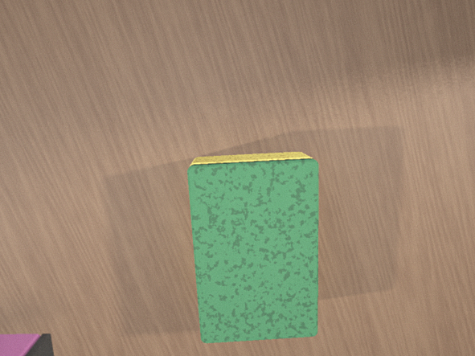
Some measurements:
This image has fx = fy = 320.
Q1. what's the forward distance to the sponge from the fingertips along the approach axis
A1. Approximately 72mm.

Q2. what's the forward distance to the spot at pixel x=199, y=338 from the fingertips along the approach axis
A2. Approximately 100mm.

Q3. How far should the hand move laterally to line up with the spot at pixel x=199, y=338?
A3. 28mm to the left or so.

